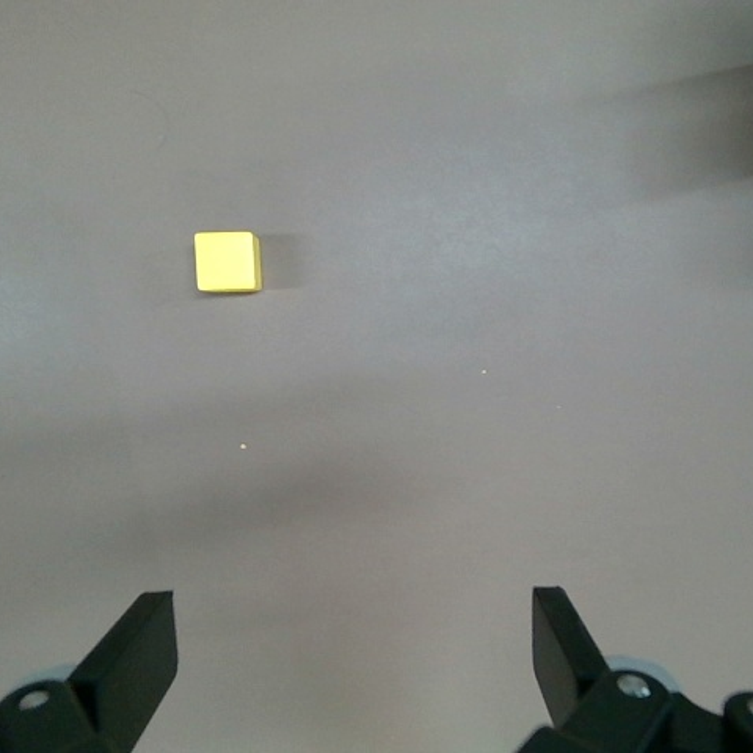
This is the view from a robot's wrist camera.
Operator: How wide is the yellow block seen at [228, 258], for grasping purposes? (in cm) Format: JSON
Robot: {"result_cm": 5.4}
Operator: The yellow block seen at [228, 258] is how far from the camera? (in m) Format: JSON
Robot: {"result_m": 0.524}
